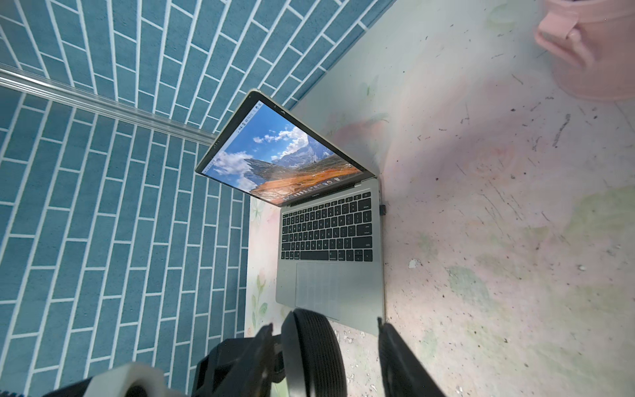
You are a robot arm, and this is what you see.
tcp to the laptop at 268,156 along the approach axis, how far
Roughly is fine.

11 in.

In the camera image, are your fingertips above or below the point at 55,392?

Above.

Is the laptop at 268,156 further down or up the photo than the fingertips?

Up.

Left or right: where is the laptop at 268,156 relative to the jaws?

Left.

